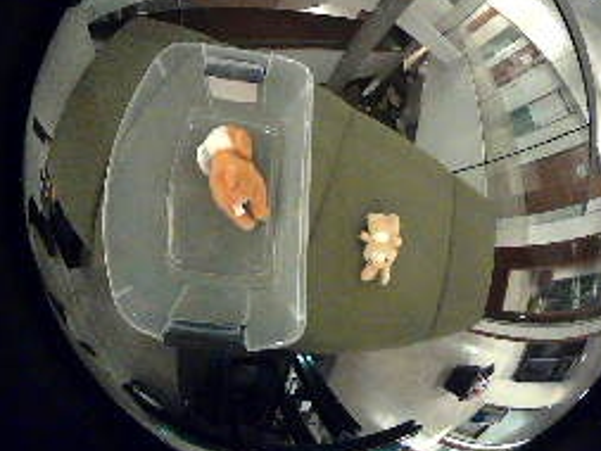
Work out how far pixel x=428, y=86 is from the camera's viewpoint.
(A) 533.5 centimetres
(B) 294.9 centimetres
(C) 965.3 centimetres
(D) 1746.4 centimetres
B

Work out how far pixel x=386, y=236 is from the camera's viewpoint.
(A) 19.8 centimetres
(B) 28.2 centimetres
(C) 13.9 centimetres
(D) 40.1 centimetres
D

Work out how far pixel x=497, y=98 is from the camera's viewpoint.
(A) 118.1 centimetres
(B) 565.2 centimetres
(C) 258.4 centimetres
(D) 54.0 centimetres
A

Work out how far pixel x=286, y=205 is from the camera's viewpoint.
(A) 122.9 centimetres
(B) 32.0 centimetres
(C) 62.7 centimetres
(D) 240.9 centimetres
B

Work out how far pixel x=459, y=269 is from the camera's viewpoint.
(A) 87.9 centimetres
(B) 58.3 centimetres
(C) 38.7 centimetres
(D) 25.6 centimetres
B

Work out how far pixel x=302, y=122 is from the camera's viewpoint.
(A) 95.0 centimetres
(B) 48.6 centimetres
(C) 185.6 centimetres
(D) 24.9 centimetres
D

